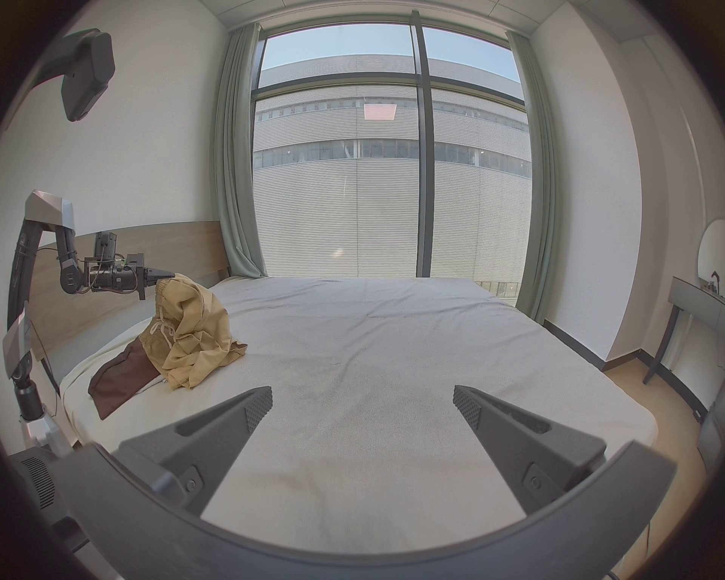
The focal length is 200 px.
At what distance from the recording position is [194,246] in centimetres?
108.2

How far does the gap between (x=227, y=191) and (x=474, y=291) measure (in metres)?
1.873

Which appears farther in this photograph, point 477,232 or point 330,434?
point 477,232

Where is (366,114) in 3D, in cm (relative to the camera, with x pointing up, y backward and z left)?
(137.0, -120.8, -3.7)

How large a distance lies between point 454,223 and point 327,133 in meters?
1.199

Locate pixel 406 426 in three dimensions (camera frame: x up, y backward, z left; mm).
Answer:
(-266, -329, -88)

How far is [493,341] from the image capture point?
588 mm

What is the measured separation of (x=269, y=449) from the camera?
0.902 ft

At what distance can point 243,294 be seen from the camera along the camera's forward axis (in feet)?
3.457

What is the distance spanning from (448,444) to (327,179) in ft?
5.366

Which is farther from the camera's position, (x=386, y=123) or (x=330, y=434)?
(x=386, y=123)

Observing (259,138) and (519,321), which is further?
(259,138)

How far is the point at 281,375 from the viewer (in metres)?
0.469

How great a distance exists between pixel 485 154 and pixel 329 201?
128.9 cm

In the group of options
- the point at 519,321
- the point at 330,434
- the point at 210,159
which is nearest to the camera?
the point at 330,434

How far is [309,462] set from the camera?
10.20 inches

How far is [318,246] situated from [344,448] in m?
1.434

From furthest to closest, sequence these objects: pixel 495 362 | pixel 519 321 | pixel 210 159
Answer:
pixel 210 159, pixel 519 321, pixel 495 362

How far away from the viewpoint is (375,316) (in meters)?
0.813

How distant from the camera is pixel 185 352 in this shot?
437mm

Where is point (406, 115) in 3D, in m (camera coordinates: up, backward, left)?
(1.377, -1.204, -0.353)

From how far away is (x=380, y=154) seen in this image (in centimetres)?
131.7

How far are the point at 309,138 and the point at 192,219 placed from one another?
1.072 m
